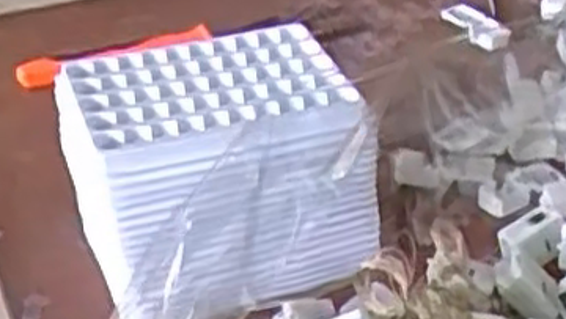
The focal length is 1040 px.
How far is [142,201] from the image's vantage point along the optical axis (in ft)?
1.471

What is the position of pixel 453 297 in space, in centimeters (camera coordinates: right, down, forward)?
(6.1, 4.9, 37.0)

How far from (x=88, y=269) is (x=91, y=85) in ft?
0.360

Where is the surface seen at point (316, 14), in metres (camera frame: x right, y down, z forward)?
(0.025, -0.104, 0.753)

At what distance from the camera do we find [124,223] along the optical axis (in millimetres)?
455

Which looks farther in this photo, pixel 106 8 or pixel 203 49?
pixel 106 8

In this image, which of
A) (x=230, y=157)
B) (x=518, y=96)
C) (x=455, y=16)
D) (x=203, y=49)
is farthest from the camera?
(x=455, y=16)

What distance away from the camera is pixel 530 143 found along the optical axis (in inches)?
23.21

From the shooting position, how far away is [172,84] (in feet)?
1.605

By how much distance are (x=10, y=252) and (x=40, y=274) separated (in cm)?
2.8

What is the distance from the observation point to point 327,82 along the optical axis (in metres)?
0.486

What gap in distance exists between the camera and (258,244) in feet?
1.584

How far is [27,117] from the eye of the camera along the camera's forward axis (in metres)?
0.667

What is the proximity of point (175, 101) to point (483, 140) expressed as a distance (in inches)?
7.87

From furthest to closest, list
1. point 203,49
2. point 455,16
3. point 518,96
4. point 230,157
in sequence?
point 455,16 > point 518,96 > point 203,49 > point 230,157

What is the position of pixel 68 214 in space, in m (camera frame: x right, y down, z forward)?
(-0.116, 0.030, 0.570)

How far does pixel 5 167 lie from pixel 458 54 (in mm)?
313

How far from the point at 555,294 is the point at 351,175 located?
0.110m

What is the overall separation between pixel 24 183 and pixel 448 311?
0.312 meters

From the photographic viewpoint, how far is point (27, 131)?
646mm

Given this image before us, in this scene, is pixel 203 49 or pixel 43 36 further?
pixel 43 36

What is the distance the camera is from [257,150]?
1.462ft

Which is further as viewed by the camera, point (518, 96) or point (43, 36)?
point (43, 36)
